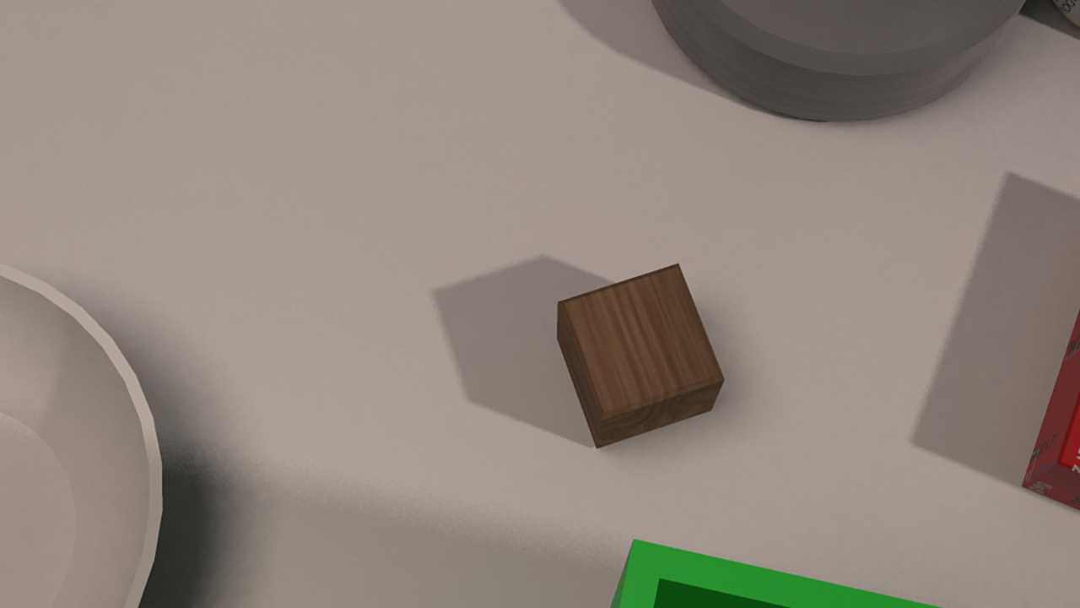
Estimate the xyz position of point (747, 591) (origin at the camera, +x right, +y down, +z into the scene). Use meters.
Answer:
(0.028, 0.039, 0.191)

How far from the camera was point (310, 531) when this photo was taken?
364 mm

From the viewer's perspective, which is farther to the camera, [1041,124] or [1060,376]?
[1041,124]

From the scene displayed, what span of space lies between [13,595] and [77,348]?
0.06 metres

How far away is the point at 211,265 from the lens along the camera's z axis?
0.39 m

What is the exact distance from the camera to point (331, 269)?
0.39 m

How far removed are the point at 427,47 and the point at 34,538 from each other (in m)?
0.17

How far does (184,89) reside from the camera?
1.332 ft

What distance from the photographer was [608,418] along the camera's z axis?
0.34 m

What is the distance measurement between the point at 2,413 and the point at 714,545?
0.618 ft

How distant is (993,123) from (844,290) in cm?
6.8

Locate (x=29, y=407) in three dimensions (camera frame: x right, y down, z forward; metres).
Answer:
(-0.132, 0.027, 0.368)

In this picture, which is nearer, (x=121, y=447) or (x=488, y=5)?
(x=121, y=447)

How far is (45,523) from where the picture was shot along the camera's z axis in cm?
36.1

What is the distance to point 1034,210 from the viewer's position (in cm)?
39.3

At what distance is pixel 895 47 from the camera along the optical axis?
14.57 inches

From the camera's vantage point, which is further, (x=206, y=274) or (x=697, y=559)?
(x=206, y=274)
